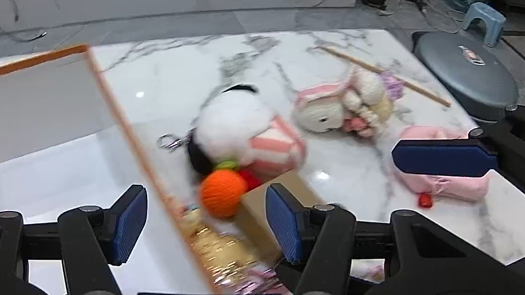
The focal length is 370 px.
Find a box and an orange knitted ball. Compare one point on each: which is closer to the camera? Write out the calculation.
Box: at (37, 136), depth ≈ 35.6 cm
Orange knitted ball: at (221, 188), depth ≈ 31.1 cm
Compare the depths: 31.1 < 35.6
Closer: orange knitted ball
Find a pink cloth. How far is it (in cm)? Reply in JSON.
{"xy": [462, 188], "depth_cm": 32.6}
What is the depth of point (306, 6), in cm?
157.5
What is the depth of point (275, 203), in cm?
13.2
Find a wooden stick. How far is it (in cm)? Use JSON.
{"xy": [337, 53], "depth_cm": 55.2}
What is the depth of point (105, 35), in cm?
132.3
